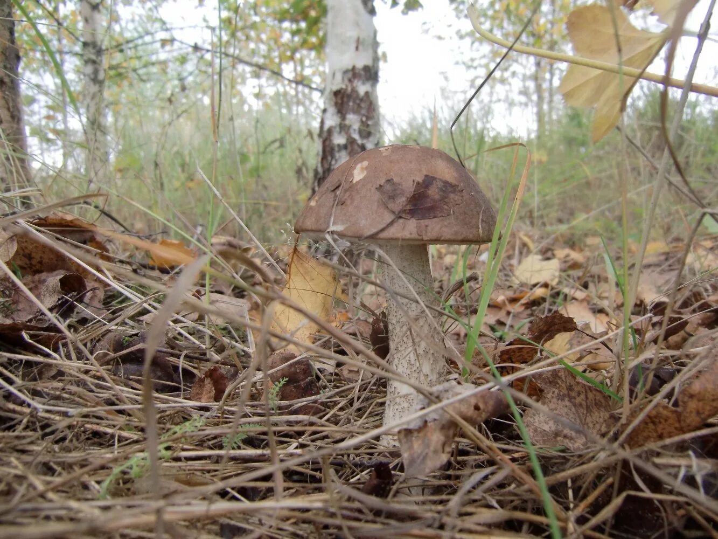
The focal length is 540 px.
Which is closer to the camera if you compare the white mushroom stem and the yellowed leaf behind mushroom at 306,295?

The white mushroom stem.

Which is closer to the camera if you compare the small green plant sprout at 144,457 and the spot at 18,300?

The small green plant sprout at 144,457.

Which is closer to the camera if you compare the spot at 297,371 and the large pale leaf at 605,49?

The large pale leaf at 605,49.

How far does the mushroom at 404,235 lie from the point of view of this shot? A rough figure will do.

19 cm.

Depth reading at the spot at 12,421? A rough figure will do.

19 cm.

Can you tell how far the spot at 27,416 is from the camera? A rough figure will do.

19 cm.

